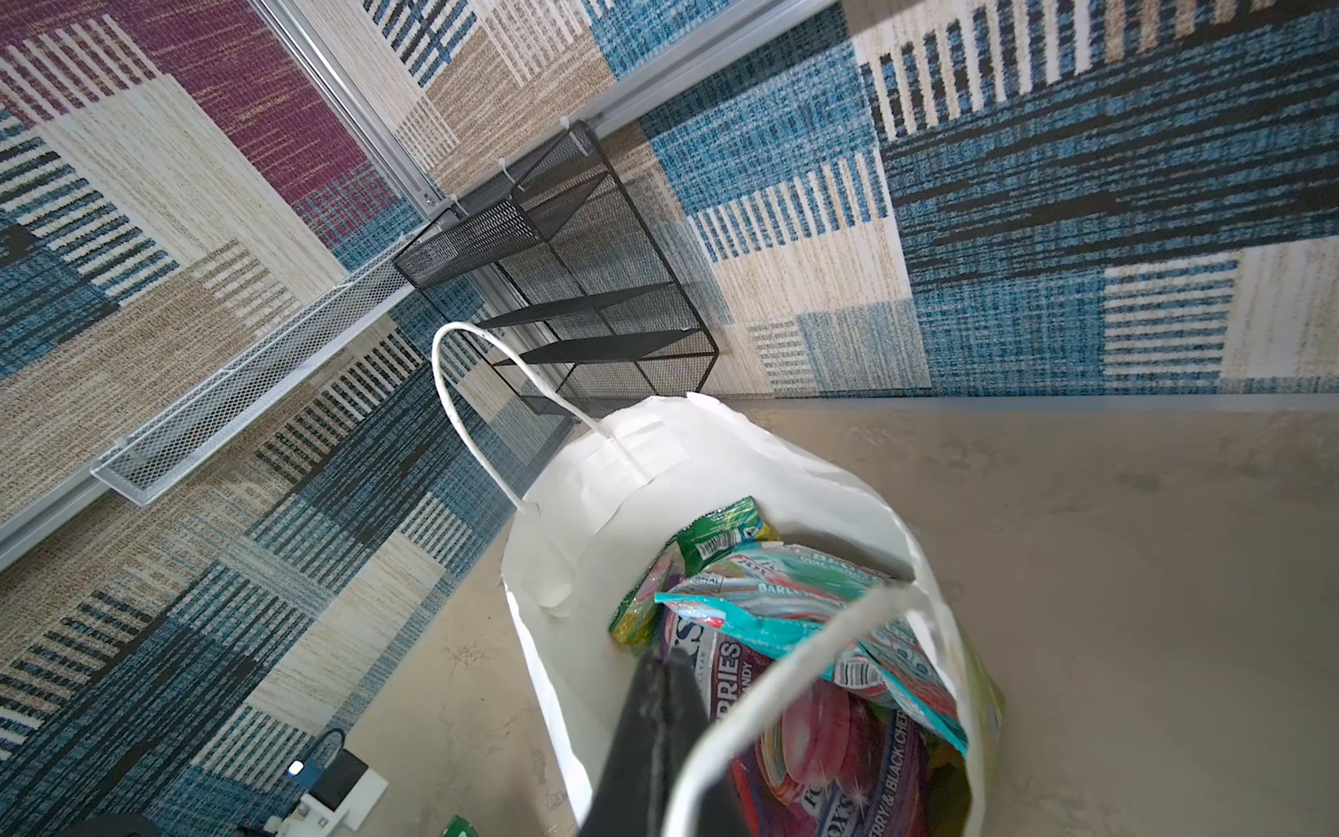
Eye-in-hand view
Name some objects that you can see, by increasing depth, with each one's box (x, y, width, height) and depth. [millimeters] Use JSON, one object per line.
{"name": "teal candy bag", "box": [655, 543, 312, 210], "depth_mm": 237}
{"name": "white paper bag", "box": [432, 324, 567, 513], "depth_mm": 307}
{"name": "green snack bag", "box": [675, 497, 104, 80], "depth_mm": 335}
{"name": "white metal mesh tray", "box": [92, 242, 320, 264], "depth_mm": 528}

